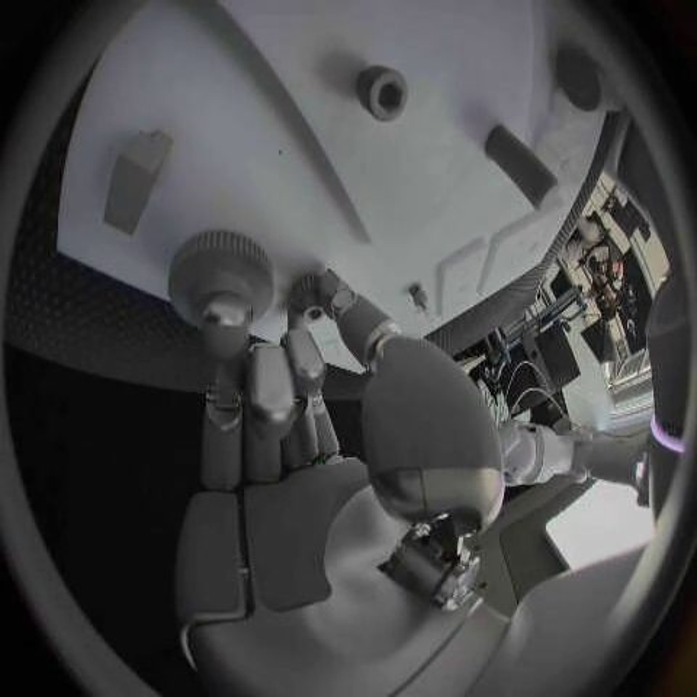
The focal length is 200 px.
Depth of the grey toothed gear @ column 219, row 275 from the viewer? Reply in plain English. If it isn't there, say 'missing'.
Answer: Relative to the camera, the grey toothed gear @ column 219, row 275 sits at a depth of 3.2 inches.
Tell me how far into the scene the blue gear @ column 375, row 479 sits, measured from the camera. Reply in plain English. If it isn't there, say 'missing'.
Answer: missing
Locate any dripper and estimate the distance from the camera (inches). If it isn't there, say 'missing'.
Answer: missing
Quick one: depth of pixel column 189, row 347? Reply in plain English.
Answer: In camera coordinates, pixel column 189, row 347 has a depth of 5.4 inches.
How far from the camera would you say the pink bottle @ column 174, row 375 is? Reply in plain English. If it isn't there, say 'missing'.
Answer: missing
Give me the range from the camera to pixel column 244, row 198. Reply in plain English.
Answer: In this image, the depth of pixel column 244, row 198 is roughly 2.7 inches.
